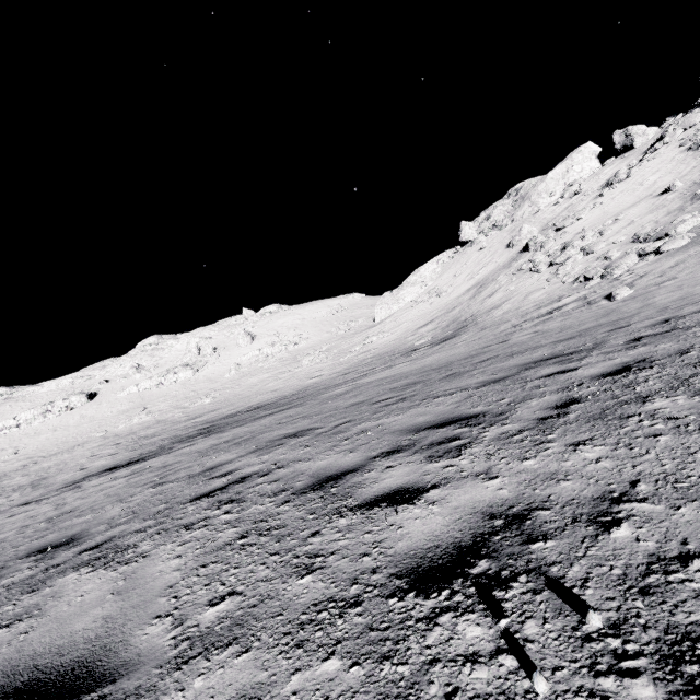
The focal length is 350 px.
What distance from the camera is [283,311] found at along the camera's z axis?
68688mm

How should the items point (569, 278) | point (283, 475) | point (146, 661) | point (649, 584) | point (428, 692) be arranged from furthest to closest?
point (569, 278) → point (283, 475) → point (146, 661) → point (649, 584) → point (428, 692)

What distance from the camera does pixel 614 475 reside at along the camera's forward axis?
2244mm

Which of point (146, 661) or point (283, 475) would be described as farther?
point (283, 475)

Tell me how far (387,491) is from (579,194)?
43.1 meters

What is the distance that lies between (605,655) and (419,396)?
6332 millimetres

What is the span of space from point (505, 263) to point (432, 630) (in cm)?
3838

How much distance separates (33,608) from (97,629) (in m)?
1.26

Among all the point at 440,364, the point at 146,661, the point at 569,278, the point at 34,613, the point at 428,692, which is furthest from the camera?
the point at 569,278

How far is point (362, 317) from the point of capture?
54.2m

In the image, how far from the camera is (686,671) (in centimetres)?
106

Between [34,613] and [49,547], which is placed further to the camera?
[49,547]

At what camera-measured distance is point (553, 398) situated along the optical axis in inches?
167

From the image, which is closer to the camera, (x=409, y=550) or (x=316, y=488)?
(x=409, y=550)

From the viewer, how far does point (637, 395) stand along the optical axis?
11.4 ft

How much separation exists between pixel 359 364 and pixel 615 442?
1103 inches

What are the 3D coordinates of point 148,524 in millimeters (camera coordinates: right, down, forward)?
(-2574, 2225, 4465)

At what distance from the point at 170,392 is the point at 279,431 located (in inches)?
1821

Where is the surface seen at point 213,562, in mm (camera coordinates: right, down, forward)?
(-1090, 1702, 2801)

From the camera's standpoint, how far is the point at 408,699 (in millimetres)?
1243

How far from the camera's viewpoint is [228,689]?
1537 mm

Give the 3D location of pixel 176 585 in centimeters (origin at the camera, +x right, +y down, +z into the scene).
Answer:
(-130, 177, 262)

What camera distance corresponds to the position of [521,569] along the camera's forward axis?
1.70 m
